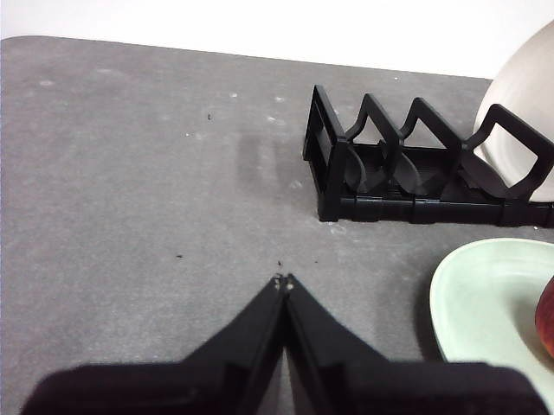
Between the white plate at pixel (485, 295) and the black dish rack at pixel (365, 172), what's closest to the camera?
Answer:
The white plate.
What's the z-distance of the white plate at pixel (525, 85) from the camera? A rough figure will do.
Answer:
~41cm.
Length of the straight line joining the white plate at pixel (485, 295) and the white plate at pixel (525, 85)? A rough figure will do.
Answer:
~26cm.
